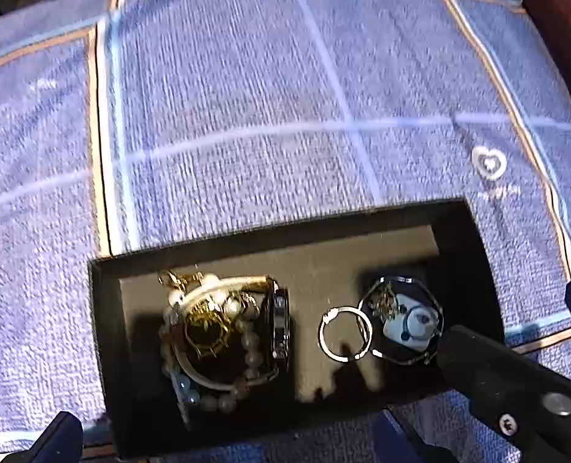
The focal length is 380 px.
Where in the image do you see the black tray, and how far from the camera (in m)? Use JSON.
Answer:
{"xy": [295, 241], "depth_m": 0.204}

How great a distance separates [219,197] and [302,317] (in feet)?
0.277

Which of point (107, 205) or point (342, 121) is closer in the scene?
point (107, 205)

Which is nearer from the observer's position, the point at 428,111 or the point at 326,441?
the point at 326,441

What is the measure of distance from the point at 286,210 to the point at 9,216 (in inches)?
7.00

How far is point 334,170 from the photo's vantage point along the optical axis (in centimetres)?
23.3

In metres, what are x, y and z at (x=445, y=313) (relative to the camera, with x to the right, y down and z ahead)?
(0.099, 0.046, 0.212)

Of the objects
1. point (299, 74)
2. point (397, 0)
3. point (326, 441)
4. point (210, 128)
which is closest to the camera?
point (326, 441)

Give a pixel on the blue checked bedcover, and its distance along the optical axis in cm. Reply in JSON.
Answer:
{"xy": [230, 94], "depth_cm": 24.1}

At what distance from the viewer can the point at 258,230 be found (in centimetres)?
17.6

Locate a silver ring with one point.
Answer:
(344, 333)

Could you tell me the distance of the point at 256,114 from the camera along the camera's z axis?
0.782 feet

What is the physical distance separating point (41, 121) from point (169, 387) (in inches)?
8.00

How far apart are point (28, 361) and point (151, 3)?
27.4 cm

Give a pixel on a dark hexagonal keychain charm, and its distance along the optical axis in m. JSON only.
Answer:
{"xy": [404, 321], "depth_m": 0.206}

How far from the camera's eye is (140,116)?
232 mm

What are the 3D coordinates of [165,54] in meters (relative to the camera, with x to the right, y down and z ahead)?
(-0.082, -0.135, 0.248)

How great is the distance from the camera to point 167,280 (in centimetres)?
20.0

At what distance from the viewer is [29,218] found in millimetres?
198

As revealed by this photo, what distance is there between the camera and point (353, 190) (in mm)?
231

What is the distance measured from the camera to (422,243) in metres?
0.225
